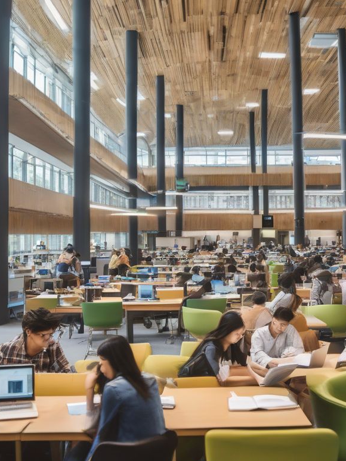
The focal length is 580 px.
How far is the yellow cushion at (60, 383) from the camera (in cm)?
370.3
